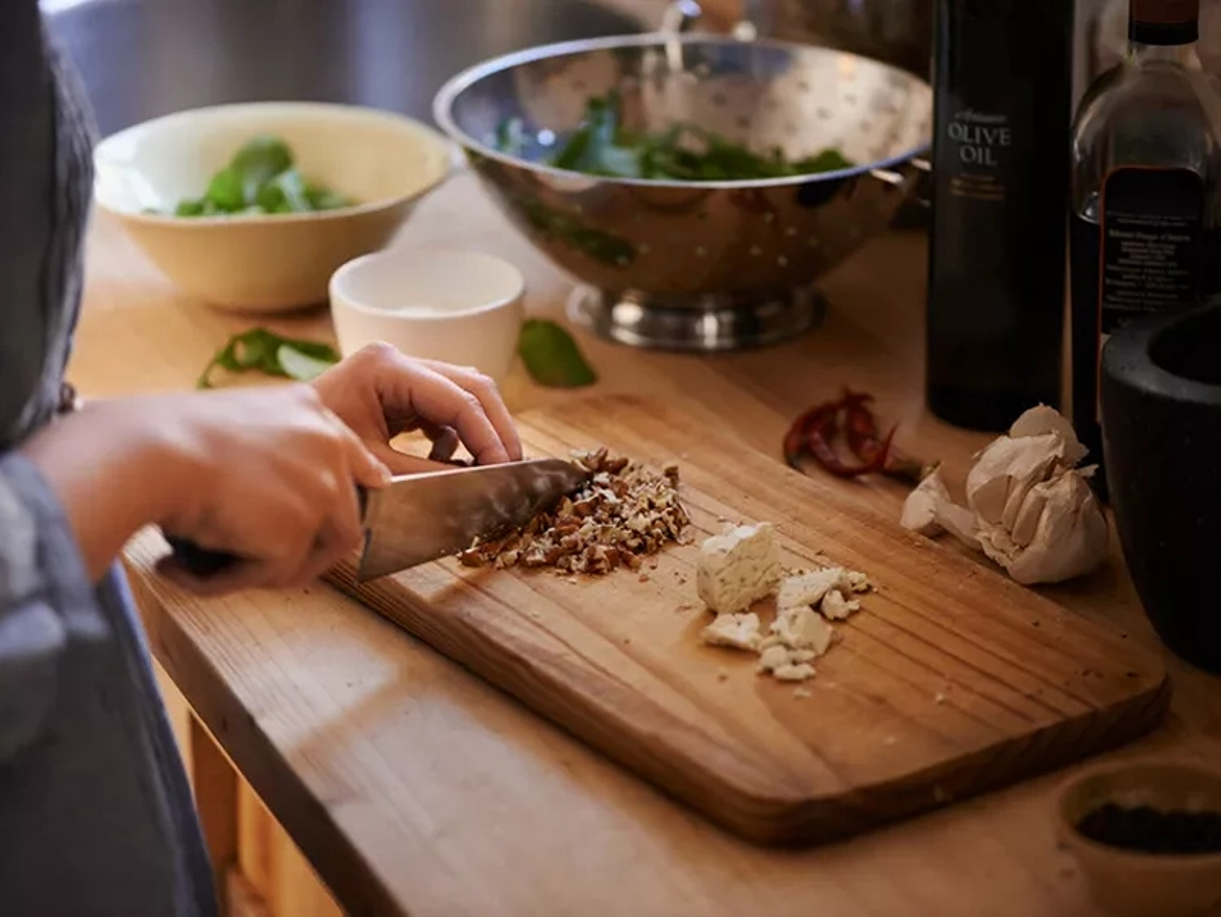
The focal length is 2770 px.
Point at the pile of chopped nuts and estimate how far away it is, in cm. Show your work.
Position in the image: (597, 521)
Opposite edges: (466, 563), (676, 493)
Apparent size = sqrt((676 - 466)^2 + (563 - 493)^2) = 221 px
Real size ≈ 10.8 cm
Depth = focal length * real size / apparent size = 2770 * 10.8 / 221 = 135.4 cm
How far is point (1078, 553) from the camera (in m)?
1.337
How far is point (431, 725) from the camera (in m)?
1.242
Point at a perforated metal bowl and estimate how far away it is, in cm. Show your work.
Position in the image: (695, 226)
Opposite edges: (470, 162), (910, 189)
Apparent size = sqrt((910 - 470)^2 + (189 - 162)^2) = 441 px
Real size ≈ 26.6 cm
Depth = focal length * real size / apparent size = 2770 * 26.6 / 441 = 167.1 cm
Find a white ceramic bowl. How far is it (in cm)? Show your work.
Position in the image: (267, 240)
Opposite edges: (103, 209), (454, 167)
Apparent size = sqrt((454 - 103)^2 + (209 - 167)^2) = 354 px
Real size ≈ 23.0 cm
Depth = focal length * real size / apparent size = 2770 * 23.0 / 354 = 180.0 cm
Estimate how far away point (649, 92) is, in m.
1.819
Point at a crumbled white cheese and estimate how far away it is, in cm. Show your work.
Position in the image: (795, 601)
Opposite edges: (699, 556), (834, 641)
Apparent size = sqrt((834 - 699)^2 + (641 - 556)^2) = 160 px
Real size ≈ 7.3 cm
Depth = focal length * real size / apparent size = 2770 * 7.3 / 160 = 126.4 cm
